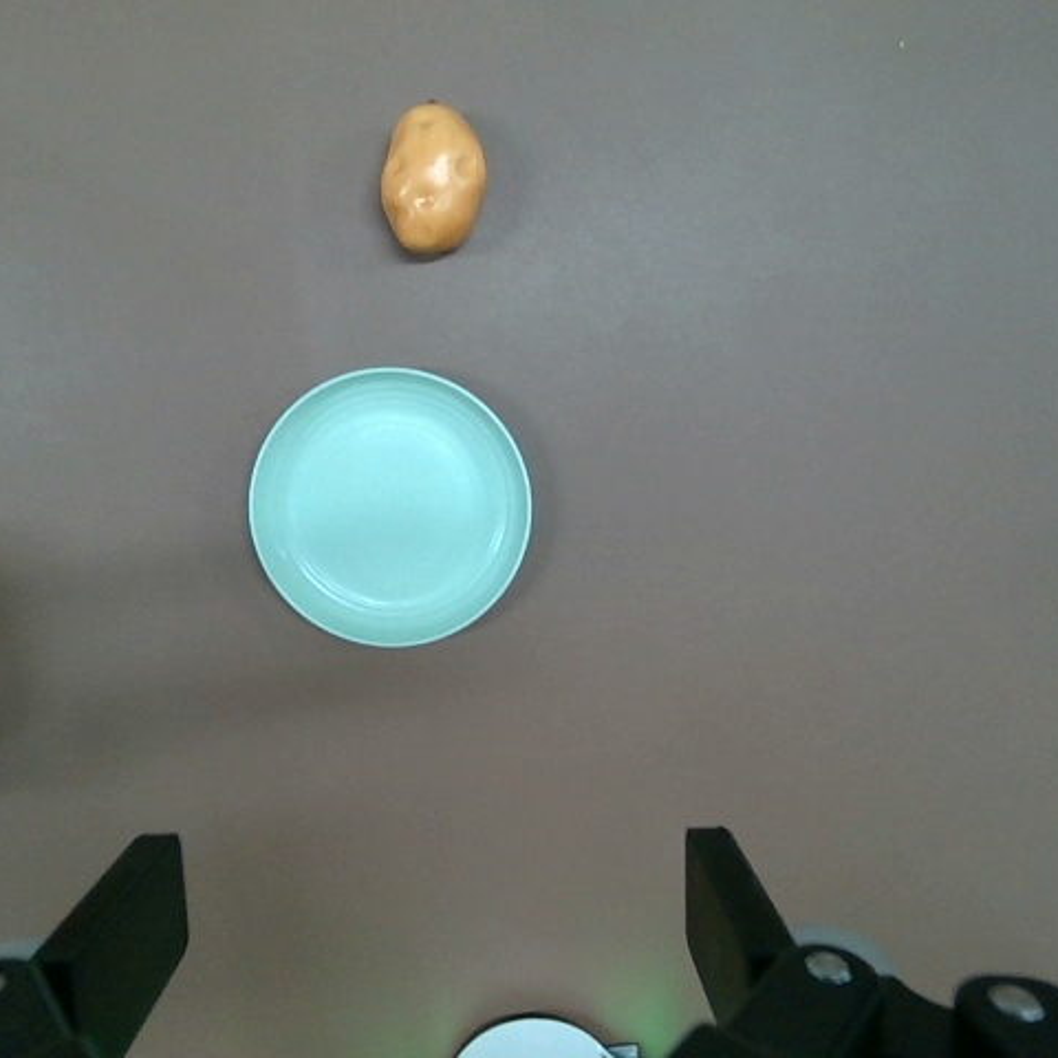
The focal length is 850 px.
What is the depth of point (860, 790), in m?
0.670
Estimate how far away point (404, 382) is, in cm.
58.6
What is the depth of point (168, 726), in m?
0.644
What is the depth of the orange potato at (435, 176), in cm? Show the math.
Real size ≈ 9.3 cm
Opposite edges: (414, 254), (454, 108)
Size in pixels = √((454 - 414)² + (254 - 108)²) = 151 px
Depth = focal length · real size / size in pixels = 850 · 9.3 / 151 = 52.4 cm
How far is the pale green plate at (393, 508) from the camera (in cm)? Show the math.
Real size ≈ 19.7 cm
Opposite edges: (250, 508), (532, 508)
Size in pixels = 532 - 250 = 282 px
Depth = focal length · real size / size in pixels = 850 · 19.7 / 282 = 59.4 cm
